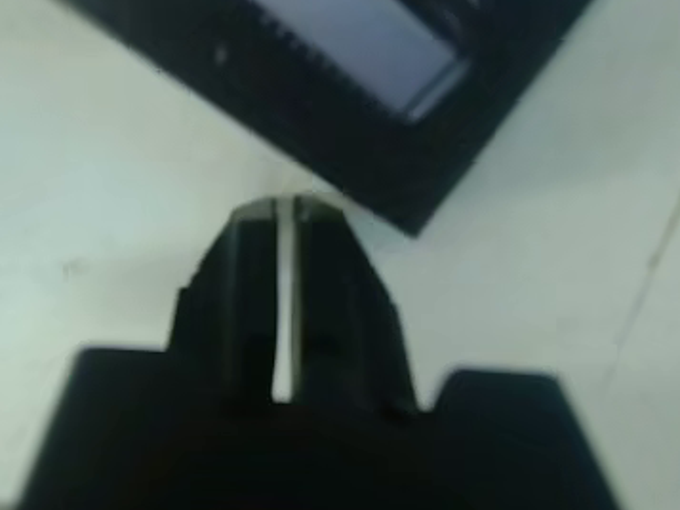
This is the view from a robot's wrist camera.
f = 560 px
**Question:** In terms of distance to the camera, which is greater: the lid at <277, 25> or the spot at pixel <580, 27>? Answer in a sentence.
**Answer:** Of the pair the lid at <277, 25> and the spot at pixel <580, 27>, the one farther out is the spot at pixel <580, 27>.

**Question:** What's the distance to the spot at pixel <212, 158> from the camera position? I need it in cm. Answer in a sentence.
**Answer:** From the lens, the spot at pixel <212, 158> is about 11.6 cm away.

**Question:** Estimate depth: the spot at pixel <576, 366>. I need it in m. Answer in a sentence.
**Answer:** Looking through the camera, the spot at pixel <576, 366> is about 0.158 m away.

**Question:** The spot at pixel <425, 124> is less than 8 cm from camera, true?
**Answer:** nope

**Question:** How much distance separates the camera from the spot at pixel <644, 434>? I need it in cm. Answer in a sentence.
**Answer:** From the viewpoint of this photo, the spot at pixel <644, 434> is 17.4 cm away.

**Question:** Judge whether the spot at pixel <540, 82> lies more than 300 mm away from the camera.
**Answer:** nope

